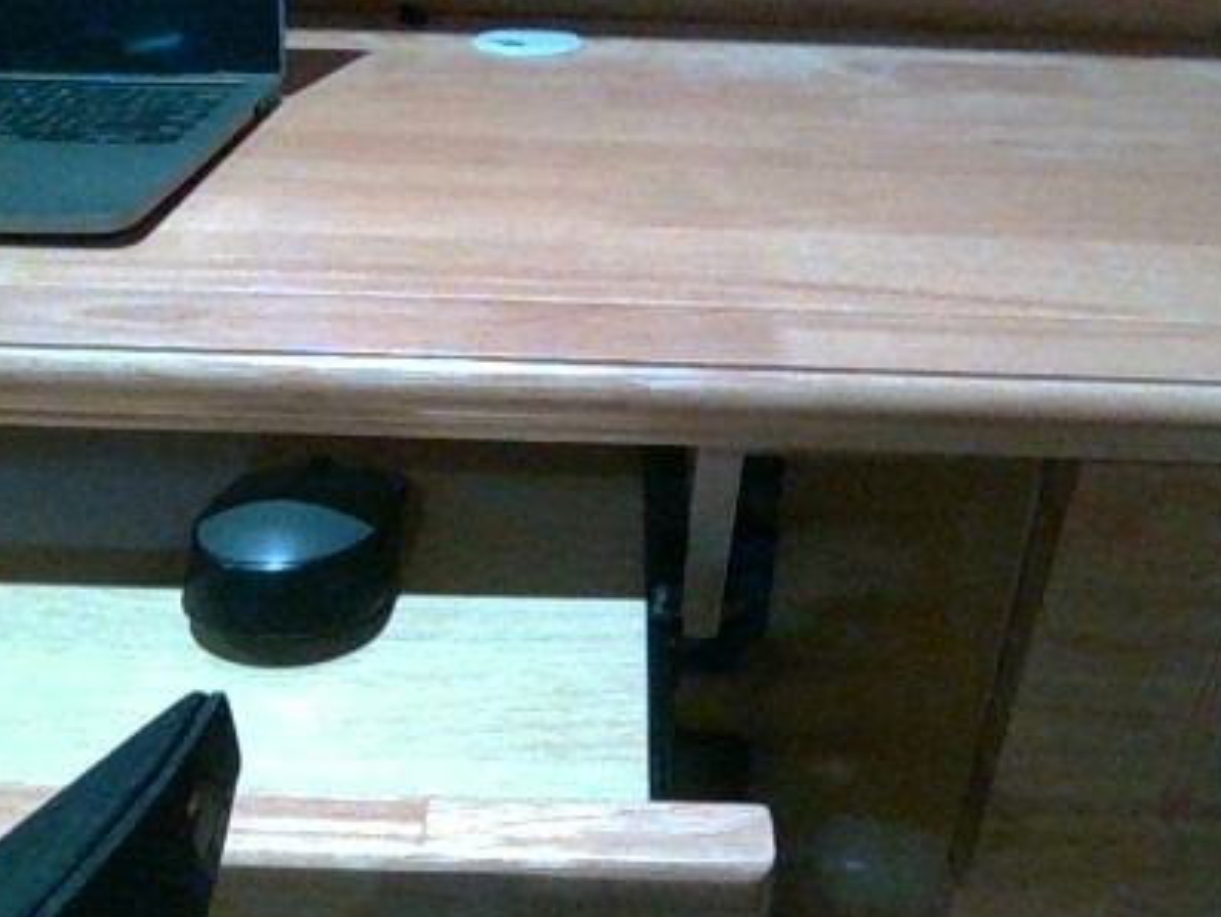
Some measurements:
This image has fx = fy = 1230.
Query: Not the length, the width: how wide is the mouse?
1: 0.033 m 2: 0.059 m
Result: 2
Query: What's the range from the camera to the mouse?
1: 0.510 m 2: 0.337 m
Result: 2
